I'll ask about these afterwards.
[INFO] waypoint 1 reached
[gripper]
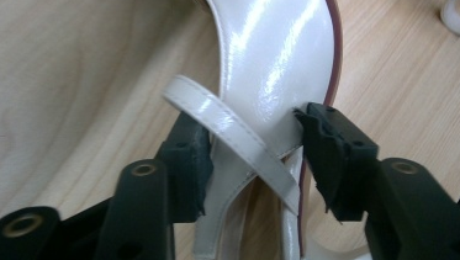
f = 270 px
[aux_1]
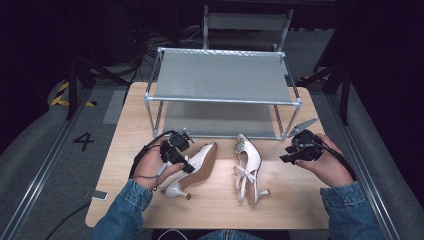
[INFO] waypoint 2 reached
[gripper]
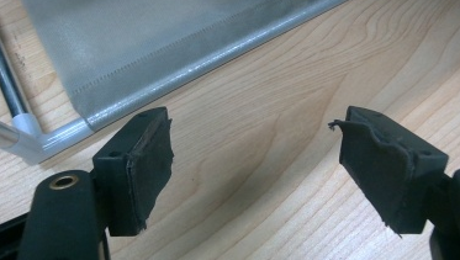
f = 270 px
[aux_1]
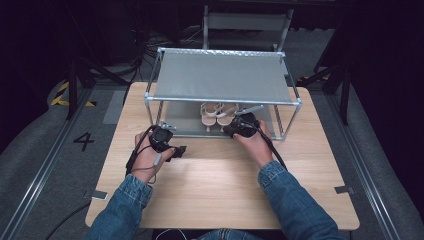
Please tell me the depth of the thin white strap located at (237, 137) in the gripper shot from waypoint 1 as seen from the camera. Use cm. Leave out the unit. 8.5
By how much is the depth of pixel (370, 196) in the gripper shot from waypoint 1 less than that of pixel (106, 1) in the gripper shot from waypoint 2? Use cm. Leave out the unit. 11.1
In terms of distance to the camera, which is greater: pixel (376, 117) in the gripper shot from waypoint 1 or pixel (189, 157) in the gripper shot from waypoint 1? pixel (376, 117) in the gripper shot from waypoint 1
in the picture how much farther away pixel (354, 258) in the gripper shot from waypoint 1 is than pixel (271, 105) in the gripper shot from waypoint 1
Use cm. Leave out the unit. 6.7
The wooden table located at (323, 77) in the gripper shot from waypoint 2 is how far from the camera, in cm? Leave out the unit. 17.2
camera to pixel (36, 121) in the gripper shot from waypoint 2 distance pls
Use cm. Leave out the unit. 15.1
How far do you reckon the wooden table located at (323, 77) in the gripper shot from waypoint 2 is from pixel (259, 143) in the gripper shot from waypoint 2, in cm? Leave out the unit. 6.3
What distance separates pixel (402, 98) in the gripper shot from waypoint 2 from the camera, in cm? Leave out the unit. 16.8
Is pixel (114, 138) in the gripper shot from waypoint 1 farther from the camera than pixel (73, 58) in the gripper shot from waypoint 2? No
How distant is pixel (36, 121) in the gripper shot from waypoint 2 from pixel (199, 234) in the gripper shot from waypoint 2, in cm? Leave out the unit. 10.9
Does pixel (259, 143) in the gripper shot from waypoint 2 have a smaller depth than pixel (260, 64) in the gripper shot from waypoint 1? No
